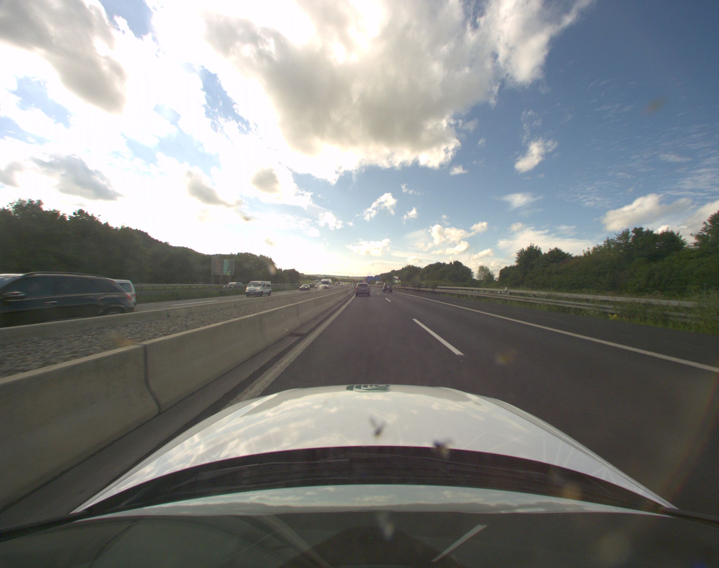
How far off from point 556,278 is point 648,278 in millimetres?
14733

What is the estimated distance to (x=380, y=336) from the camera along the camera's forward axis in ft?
26.2

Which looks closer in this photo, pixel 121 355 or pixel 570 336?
pixel 121 355

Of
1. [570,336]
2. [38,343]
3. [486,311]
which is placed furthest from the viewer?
[486,311]

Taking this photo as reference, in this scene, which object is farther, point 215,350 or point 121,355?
point 215,350

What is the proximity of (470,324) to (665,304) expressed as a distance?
23.4ft

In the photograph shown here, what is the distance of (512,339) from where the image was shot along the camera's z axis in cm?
709

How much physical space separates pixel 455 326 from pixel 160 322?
8.63 metres

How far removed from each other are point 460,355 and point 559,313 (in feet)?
32.7

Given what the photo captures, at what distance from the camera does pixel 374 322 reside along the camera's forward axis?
422 inches

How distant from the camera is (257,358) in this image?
18.7 feet

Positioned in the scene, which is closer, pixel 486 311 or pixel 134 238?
pixel 486 311

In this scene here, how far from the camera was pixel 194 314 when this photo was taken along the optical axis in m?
7.72

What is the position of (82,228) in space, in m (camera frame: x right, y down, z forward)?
(-45.06, -8.52, 43.04)

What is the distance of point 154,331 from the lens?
506 centimetres

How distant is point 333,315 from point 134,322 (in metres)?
8.15

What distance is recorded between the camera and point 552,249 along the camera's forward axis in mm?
55299

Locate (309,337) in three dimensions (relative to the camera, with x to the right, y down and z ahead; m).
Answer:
(-1.59, 1.59, 7.78)

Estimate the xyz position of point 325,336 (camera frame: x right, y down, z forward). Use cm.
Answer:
(-115, 158, 791)

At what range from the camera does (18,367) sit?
9.29 feet

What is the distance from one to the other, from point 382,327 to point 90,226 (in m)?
57.7

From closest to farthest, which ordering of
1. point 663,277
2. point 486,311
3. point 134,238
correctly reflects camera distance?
point 486,311
point 663,277
point 134,238

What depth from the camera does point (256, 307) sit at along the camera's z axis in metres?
10.1
